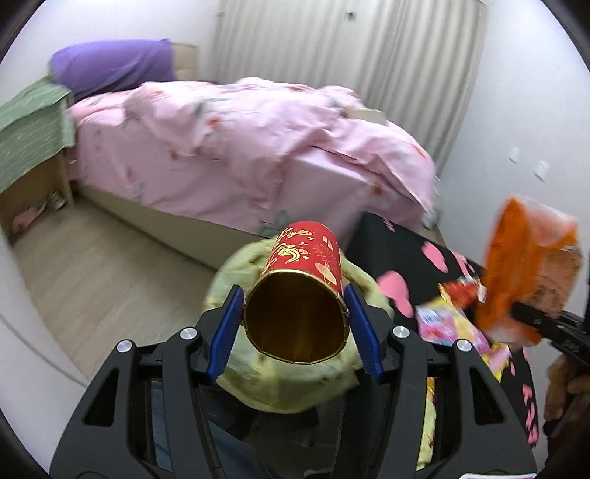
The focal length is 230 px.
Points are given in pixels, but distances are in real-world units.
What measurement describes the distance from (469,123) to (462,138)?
0.585 ft

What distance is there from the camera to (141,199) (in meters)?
0.77

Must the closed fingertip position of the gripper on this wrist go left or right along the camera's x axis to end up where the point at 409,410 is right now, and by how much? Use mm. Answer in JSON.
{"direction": "right", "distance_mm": 31}

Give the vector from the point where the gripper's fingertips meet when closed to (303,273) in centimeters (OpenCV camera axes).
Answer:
(0.5, -1.8, -3.4)

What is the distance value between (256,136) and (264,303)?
0.43 m

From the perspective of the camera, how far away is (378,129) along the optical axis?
512 mm

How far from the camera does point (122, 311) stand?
0.64 m

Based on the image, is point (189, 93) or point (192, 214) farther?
point (192, 214)

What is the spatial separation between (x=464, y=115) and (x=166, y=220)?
255.8 centimetres

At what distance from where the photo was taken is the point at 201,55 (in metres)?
1.72

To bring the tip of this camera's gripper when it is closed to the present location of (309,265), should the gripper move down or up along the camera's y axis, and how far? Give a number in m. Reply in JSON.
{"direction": "up", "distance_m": 0.021}

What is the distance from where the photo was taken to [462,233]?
1.30 metres

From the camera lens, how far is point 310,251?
0.12m

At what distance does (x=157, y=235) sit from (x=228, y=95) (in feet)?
2.26

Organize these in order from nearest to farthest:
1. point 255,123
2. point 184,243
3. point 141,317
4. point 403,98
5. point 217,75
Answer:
point 255,123 < point 141,317 < point 184,243 < point 403,98 < point 217,75

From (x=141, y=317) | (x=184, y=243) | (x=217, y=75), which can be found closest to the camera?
(x=141, y=317)

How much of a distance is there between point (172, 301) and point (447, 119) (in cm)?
257.6

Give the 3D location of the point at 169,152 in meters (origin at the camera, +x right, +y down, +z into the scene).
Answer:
(-0.392, -0.265, 0.615)

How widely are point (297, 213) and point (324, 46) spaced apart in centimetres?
206.1

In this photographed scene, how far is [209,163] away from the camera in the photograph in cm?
59.9

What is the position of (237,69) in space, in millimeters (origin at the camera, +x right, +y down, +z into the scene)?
(-600, -1824, 1944)

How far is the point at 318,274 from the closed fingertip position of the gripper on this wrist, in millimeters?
38

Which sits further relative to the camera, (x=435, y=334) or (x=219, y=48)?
(x=219, y=48)

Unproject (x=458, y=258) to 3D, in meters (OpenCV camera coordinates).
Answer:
(0.447, 0.062, 0.488)

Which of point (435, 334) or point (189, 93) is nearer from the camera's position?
point (435, 334)

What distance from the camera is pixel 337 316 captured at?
11.8 centimetres

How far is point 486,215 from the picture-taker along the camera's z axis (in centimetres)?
105.4
